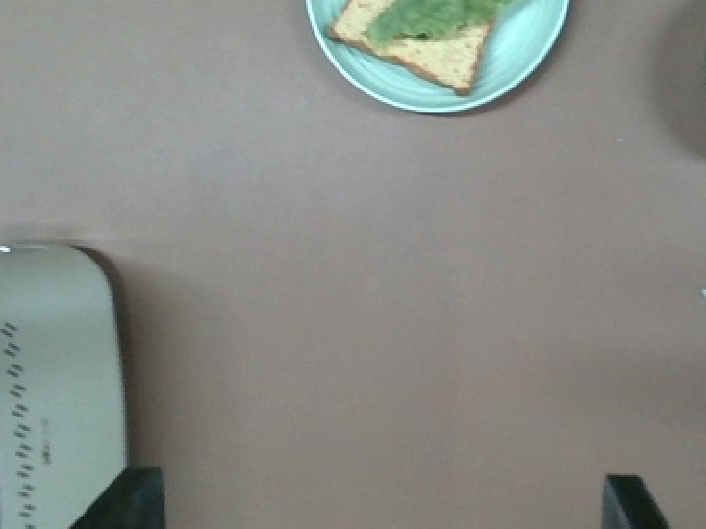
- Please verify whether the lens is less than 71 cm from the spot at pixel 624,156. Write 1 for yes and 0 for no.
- 1
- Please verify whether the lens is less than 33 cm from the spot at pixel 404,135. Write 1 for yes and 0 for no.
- 0
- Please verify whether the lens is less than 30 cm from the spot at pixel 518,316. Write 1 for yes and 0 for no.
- 0
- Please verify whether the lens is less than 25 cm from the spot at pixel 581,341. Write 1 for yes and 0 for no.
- 0
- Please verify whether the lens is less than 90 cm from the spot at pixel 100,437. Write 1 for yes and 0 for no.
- 1
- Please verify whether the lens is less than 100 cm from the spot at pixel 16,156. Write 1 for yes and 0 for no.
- 1
